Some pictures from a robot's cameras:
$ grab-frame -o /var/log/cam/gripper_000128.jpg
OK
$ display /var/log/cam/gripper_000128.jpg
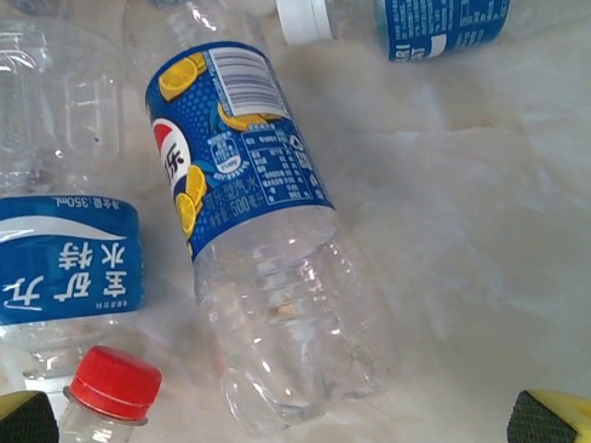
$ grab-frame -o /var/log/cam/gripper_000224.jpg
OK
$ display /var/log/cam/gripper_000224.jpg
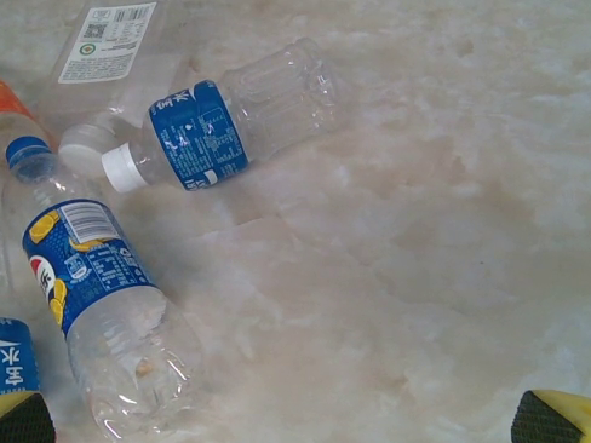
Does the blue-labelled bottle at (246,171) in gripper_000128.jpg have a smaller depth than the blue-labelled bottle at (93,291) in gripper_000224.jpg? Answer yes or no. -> yes
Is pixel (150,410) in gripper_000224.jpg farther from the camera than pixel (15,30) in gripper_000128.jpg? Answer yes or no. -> yes
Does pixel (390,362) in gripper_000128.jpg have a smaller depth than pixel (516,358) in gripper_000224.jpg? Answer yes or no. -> yes
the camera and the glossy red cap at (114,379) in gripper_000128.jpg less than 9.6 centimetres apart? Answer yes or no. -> no
